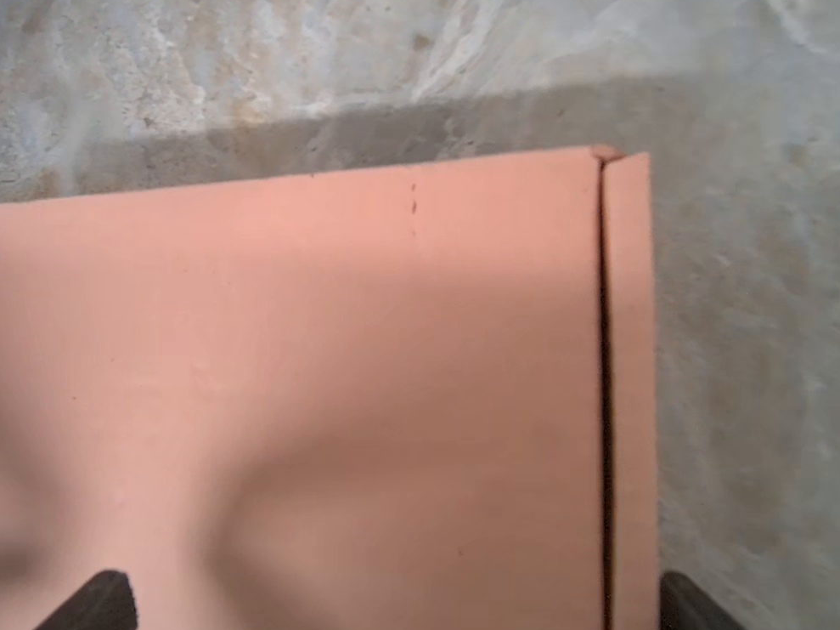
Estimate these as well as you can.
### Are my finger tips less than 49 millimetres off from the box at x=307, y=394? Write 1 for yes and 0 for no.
1

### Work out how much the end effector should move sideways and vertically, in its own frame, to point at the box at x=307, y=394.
11 millimetres left and 23 millimetres up

